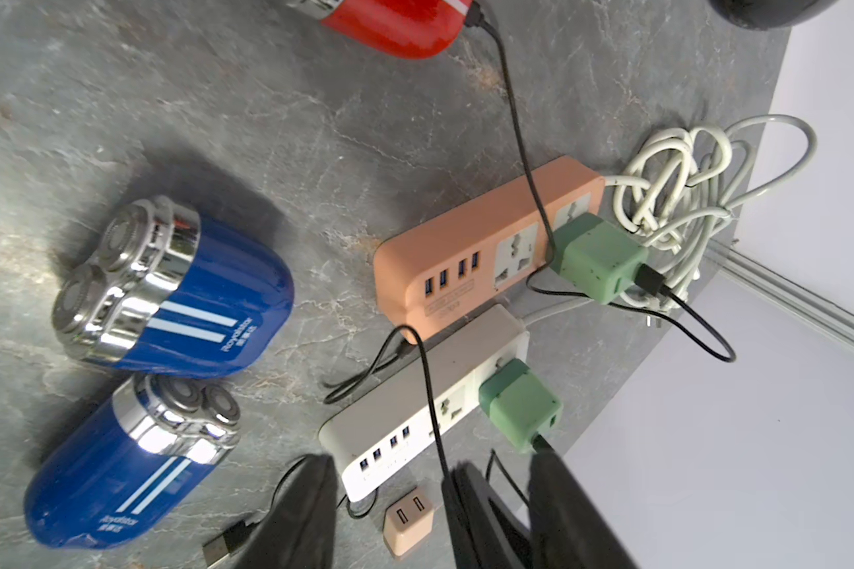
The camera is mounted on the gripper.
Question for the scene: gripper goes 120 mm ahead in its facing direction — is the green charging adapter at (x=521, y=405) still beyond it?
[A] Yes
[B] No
A

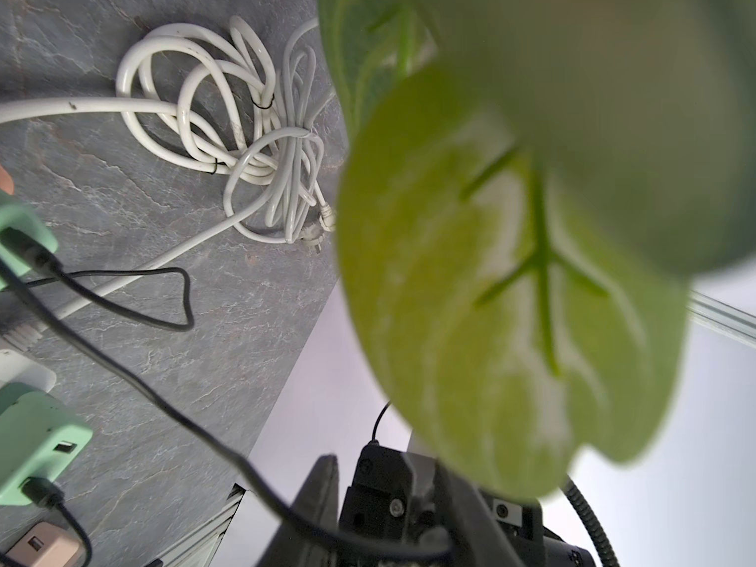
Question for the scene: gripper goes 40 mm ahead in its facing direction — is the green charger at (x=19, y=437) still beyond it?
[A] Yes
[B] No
A

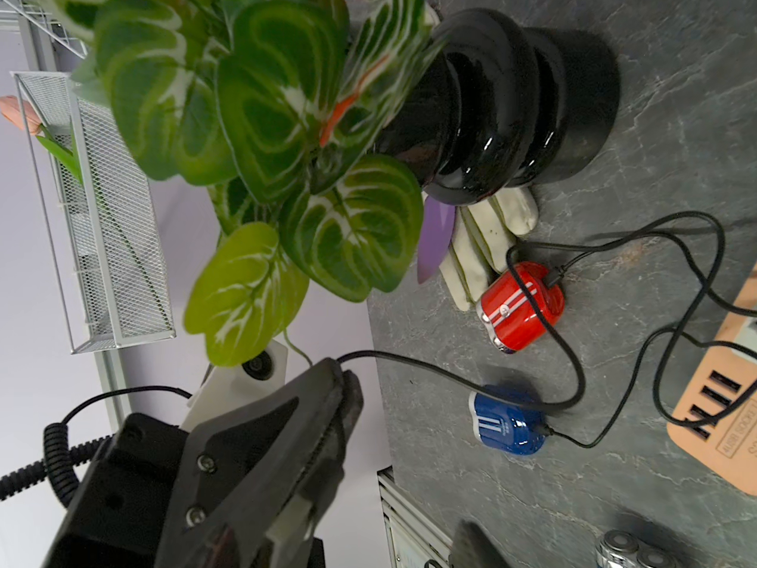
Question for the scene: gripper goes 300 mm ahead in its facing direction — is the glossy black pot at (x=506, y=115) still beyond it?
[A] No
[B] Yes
A

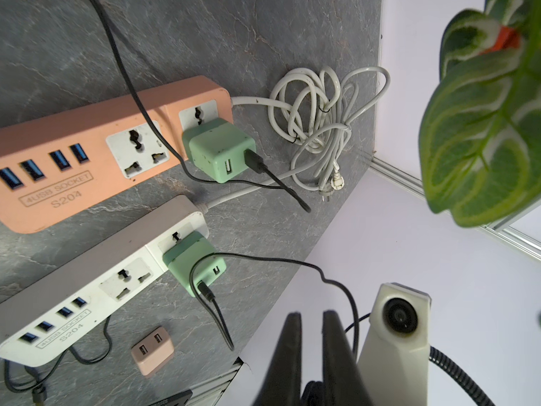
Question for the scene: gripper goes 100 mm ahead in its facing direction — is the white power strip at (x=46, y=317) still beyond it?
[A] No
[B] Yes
A

